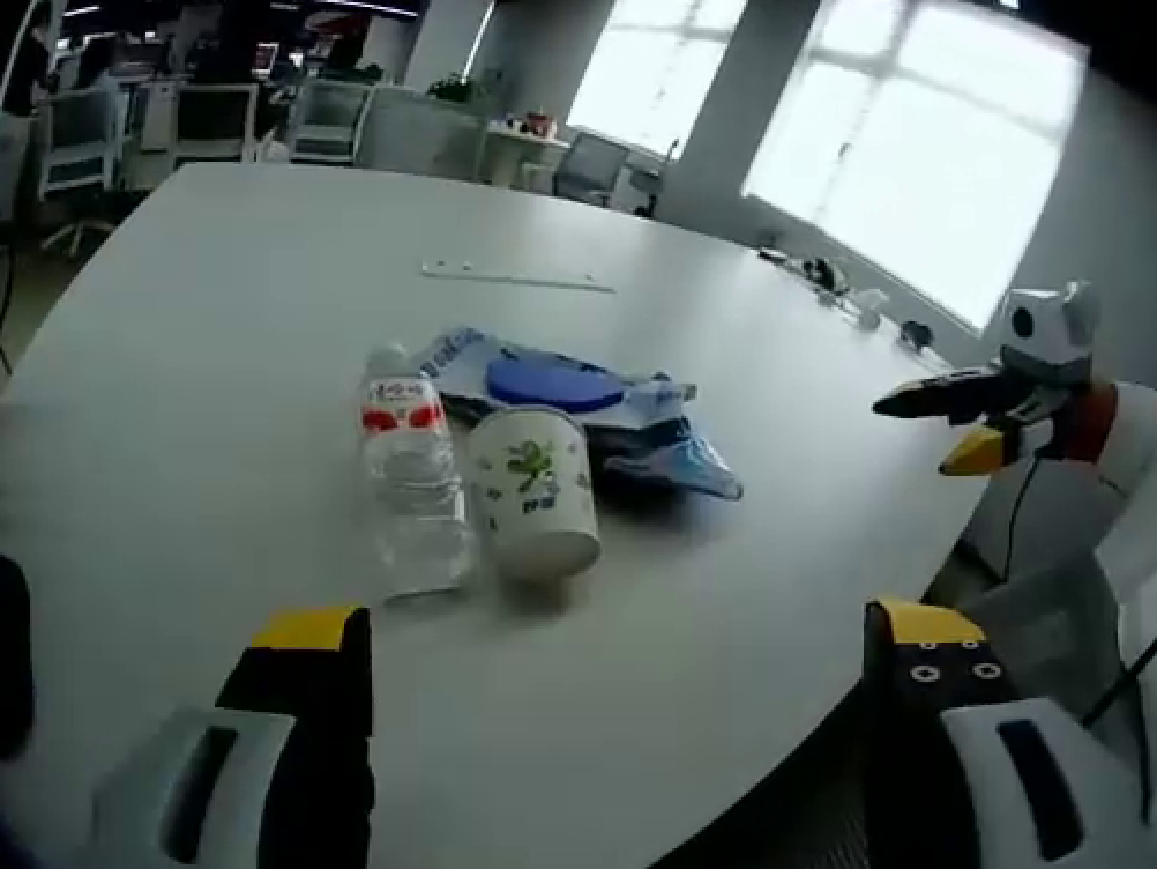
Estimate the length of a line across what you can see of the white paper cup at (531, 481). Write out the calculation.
Physical span ~ 9.7 cm
Edge pixels: (521, 406), (545, 580)
Span in the image = sqrt((545 - 521)**2 + (580 - 406)**2) = 176 px
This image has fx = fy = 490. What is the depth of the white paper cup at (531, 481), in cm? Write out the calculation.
Distance = focal length * physical span / span in the image = 490 * 9.7 / 176 = 27.0 cm
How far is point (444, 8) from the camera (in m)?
3.984
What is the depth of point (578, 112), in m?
4.144
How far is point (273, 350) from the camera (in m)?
0.321
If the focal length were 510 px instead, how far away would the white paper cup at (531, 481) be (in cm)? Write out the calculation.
Distance = focal length * physical span / span in the image = 510 * 9.7 / 176 = 28.1 cm
